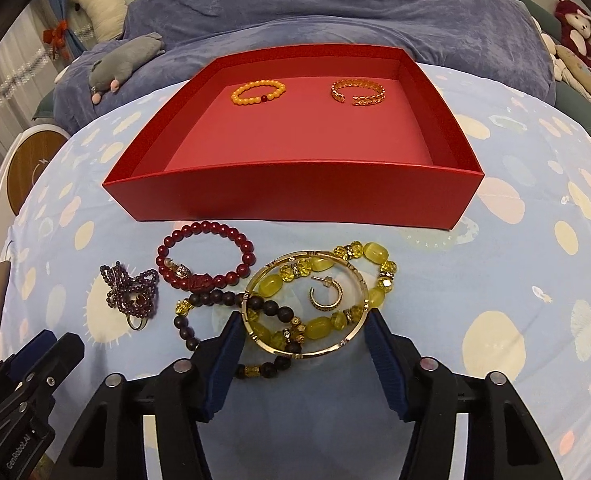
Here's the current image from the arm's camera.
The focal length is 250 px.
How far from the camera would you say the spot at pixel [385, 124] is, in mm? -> 200 mm from the camera.
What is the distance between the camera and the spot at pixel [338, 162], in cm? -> The depth is 10.8 cm.
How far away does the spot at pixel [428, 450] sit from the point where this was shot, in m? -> I'd say 0.037 m.
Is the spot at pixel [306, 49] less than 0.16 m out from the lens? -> no
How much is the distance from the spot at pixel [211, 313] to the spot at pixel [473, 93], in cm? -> Around 40.0 cm, point to point.
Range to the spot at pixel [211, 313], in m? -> About 0.133 m from the camera.
